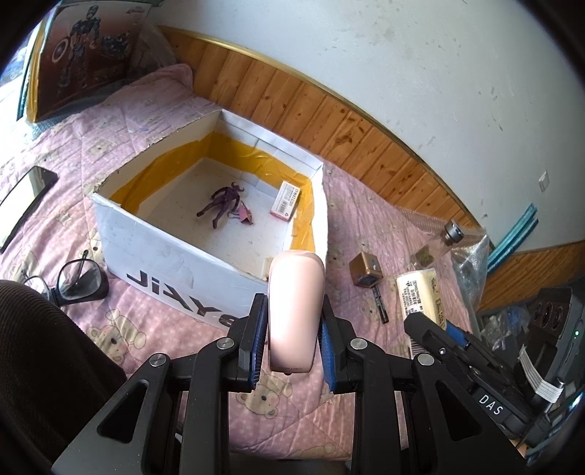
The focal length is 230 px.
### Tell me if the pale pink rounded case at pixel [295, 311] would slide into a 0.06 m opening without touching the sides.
yes

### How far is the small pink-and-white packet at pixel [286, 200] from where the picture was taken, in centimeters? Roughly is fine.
43

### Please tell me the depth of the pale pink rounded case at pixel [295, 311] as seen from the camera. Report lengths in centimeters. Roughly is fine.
9

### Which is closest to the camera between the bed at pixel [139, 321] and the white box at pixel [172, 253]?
white box

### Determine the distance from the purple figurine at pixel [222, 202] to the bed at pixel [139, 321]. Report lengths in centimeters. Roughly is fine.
24

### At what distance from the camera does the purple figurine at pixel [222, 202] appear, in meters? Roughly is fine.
0.37

